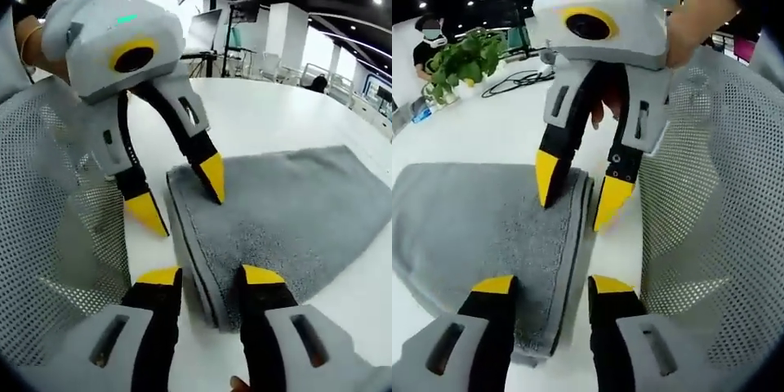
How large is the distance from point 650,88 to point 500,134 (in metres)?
0.259

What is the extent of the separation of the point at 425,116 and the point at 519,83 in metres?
0.544

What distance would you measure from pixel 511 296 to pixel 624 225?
0.368 ft

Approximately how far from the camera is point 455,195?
159 mm

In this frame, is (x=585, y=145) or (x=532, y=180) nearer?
(x=532, y=180)

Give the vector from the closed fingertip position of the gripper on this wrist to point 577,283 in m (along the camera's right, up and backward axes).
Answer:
(0.017, -0.016, -0.002)

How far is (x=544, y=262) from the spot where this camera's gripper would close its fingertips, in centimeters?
1.0

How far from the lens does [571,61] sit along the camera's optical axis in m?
0.105

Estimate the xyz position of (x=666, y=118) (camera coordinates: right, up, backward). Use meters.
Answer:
(0.054, 0.050, -0.099)

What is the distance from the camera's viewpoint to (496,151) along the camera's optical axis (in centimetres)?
23.0

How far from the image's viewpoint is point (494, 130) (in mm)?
275

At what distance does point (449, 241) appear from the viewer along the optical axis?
0.411 ft

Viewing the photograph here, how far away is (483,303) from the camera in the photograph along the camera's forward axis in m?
0.062

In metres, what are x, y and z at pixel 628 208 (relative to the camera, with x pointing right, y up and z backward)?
(0.040, -0.011, -0.169)

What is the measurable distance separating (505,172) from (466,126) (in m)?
0.271

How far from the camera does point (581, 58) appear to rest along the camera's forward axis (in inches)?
3.85

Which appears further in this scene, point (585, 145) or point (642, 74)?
point (585, 145)

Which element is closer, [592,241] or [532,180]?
[592,241]

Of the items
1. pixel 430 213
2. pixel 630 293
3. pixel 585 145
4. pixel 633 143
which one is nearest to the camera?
pixel 630 293

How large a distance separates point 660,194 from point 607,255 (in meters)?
0.082

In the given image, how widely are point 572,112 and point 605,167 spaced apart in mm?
93

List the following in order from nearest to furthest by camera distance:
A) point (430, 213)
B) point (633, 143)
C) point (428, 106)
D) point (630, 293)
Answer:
point (630, 293) < point (633, 143) < point (430, 213) < point (428, 106)

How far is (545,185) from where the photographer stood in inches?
5.51

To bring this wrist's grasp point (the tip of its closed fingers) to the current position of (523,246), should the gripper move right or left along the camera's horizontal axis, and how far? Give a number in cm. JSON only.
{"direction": "left", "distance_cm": 2.9}

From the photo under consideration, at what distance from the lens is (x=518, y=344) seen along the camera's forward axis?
0.260 ft

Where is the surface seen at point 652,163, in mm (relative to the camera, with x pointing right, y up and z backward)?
(78, 38, -193)

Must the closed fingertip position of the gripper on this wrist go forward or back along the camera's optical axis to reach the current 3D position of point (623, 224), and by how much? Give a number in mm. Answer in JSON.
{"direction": "forward", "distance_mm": 36}
